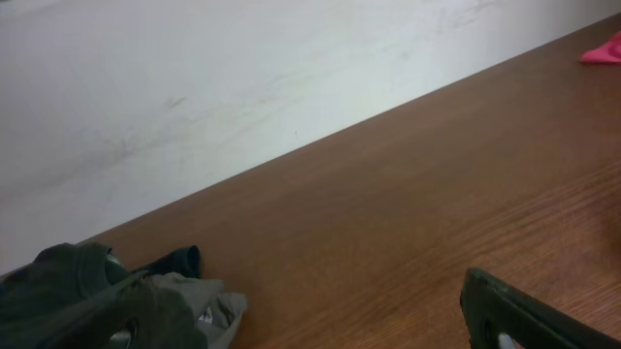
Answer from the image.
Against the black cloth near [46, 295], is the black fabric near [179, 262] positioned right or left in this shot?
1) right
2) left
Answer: 1
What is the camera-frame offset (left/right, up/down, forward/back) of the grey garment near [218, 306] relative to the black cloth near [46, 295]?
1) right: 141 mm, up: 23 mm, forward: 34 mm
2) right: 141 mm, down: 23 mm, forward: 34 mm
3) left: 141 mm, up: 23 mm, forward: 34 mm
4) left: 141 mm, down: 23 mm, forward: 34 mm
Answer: 2
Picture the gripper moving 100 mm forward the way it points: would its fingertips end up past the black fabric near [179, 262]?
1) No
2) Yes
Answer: 1
